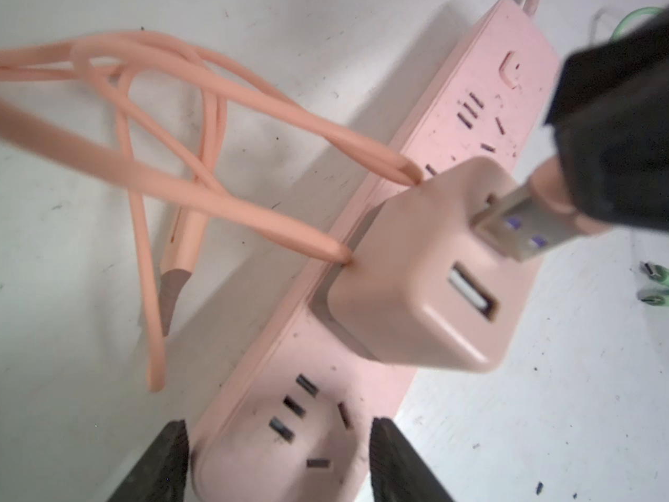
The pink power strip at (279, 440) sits 0.1 cm from the gripper's fingertips.
